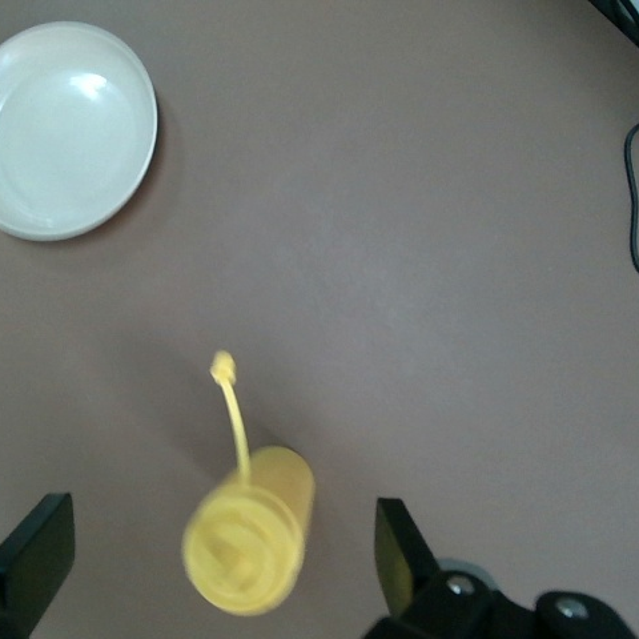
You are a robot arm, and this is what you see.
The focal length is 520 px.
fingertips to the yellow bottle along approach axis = 4 inches.
